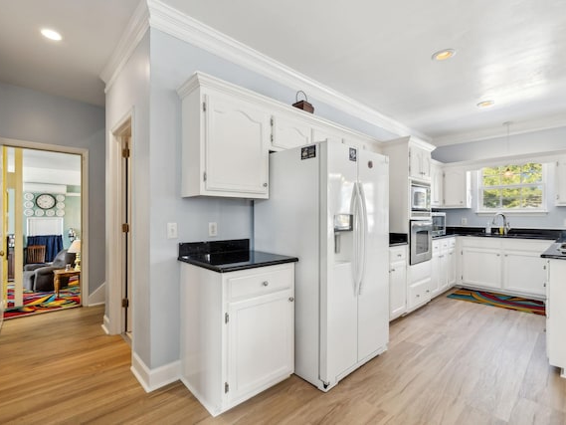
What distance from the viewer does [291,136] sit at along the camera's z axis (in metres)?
2.64

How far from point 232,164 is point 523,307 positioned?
428 centimetres

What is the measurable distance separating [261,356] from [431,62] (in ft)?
10.1

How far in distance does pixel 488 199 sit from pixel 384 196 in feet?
12.5

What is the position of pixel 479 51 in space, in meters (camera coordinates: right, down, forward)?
(1.79, -1.47, 2.76)

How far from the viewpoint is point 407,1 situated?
6.93 feet

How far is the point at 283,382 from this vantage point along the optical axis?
2.14 metres

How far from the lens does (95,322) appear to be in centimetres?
328

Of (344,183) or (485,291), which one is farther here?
(485,291)

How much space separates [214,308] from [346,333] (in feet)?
3.43

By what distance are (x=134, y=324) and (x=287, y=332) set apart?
127 centimetres

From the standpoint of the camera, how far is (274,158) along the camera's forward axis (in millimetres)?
2444

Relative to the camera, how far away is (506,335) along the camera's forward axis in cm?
306

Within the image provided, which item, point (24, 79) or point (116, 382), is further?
point (24, 79)

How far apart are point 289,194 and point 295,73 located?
60.6 inches

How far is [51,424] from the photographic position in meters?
1.68

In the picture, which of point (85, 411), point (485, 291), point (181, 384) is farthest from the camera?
point (485, 291)

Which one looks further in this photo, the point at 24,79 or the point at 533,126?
the point at 533,126

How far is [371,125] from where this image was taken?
438cm

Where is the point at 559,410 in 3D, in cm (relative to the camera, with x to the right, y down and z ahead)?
(172, 123, 190)

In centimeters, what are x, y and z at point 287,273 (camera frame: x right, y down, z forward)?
(3, 44, 213)

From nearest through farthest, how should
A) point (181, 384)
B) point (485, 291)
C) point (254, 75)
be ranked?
point (181, 384), point (254, 75), point (485, 291)

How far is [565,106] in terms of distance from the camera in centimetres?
416
